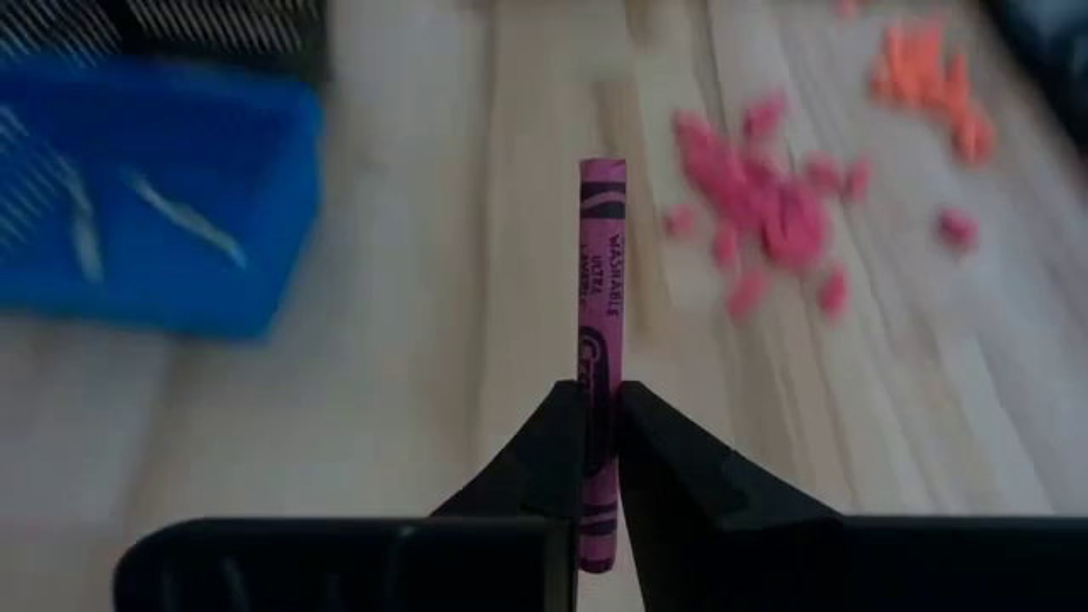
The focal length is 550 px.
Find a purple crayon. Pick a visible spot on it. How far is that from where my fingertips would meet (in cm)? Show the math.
Where the fingertips would meet: pixel (603, 403), depth ≈ 10.9 cm
Purple crayon: pixel (599, 255), depth ≈ 9.8 cm
Ahead = object depth - fingertip depth = 9.8 - 10.9 = -1.1 cm
Right of the fingertips ≈ -0.2 cm
Down from the fingertips ≈ -2.8 cm
Total distance = √(ahead² + right² + down²) = √((-1.1)² + (-0.2)² + (-2.8)²) = 3.0 cm
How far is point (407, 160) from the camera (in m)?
0.31
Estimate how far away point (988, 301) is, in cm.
29.6
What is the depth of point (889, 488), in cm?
24.0
